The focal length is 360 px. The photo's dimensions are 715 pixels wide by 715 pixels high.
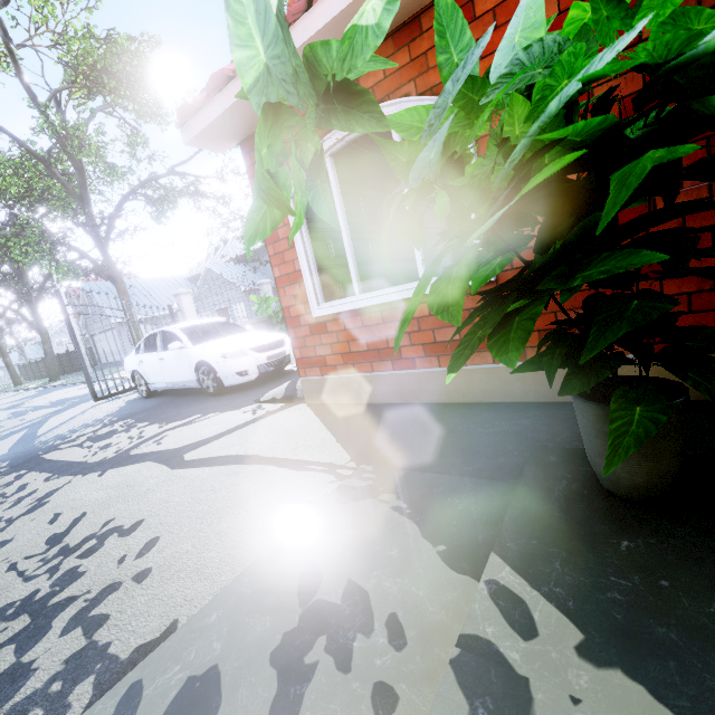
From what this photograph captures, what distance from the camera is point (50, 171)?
47.7 ft

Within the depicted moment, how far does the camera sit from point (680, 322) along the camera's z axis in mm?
2314

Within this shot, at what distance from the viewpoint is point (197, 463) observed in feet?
10.9

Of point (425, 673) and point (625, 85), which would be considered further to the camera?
point (625, 85)

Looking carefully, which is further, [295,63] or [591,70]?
[295,63]

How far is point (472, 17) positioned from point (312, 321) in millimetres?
2867

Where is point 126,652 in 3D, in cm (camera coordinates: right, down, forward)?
(-91, 117, 142)

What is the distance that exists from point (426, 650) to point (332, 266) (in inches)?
177

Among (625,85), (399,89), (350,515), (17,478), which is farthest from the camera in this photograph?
(17,478)

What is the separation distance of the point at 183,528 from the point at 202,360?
15.7ft

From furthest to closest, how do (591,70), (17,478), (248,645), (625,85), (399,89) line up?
(17,478)
(399,89)
(625,85)
(248,645)
(591,70)

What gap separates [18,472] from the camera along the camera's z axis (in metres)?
4.41

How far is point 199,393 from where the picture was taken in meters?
7.14

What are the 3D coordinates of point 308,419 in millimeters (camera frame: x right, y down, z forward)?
(-526, 671, 3871)

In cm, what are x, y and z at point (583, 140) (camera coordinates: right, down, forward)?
(56, -53, 88)

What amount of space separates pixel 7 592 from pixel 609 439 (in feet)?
9.90

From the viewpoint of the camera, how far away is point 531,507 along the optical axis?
1195mm

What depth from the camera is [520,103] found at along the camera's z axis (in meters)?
1.16

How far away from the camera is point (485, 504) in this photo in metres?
1.58

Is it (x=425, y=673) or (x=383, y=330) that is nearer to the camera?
(x=425, y=673)

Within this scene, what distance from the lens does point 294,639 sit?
1.14 m

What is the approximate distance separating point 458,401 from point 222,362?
426cm

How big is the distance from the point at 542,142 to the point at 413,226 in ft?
1.66
